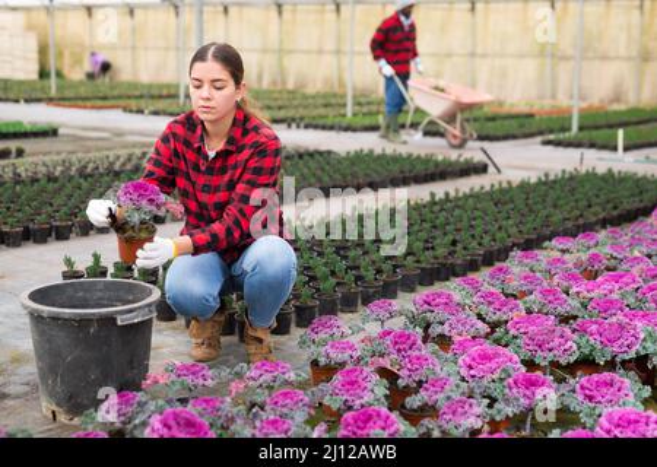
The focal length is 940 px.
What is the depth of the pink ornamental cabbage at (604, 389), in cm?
316.2
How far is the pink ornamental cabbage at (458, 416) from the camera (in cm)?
295.9
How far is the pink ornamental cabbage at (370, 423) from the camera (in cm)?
274.8
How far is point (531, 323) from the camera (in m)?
3.805
